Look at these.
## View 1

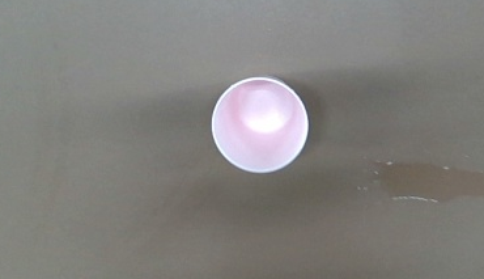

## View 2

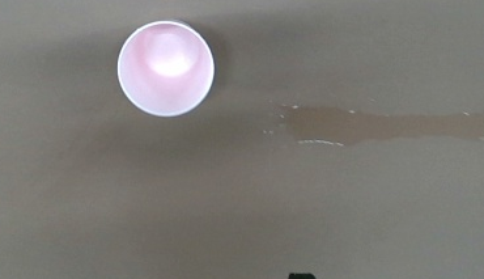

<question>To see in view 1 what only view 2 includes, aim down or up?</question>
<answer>Down</answer>
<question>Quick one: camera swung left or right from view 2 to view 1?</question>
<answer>Left</answer>
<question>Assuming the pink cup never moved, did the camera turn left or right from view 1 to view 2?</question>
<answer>Right</answer>
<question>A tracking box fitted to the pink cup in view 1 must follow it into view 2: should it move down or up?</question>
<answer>Up</answer>
